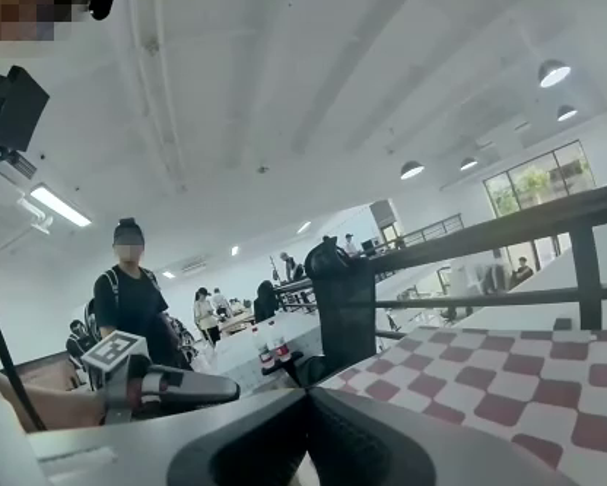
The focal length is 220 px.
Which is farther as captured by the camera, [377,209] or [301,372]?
[377,209]

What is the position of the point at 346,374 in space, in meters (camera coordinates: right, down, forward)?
(0.144, 0.435, 0.643)

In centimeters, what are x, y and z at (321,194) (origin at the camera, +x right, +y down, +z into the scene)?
(43.0, -116.0, 532.6)

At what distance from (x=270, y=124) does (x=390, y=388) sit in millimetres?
4220

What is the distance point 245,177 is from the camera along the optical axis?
4.655 meters

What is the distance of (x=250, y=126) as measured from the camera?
11.912ft

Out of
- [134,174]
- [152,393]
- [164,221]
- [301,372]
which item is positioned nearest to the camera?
[152,393]

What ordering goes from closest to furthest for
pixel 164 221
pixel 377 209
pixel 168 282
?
pixel 164 221 → pixel 168 282 → pixel 377 209

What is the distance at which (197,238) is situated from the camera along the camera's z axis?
4.774m

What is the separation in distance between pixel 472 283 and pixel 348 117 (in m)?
5.519

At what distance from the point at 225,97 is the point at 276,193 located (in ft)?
7.803

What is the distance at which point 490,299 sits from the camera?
22.87 inches

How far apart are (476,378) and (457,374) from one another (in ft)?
0.173

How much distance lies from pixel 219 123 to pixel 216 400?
3905mm

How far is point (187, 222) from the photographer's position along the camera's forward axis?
179.84 inches

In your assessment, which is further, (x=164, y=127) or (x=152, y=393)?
(x=164, y=127)

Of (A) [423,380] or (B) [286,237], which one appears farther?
(B) [286,237]

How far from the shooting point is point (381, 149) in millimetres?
5345

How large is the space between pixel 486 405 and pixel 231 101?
3872 millimetres

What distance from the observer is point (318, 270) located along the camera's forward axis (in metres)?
1.204

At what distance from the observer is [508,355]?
366 mm

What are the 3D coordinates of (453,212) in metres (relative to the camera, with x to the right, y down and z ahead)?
(4.502, -1.079, 6.014)

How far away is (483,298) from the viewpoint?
609mm
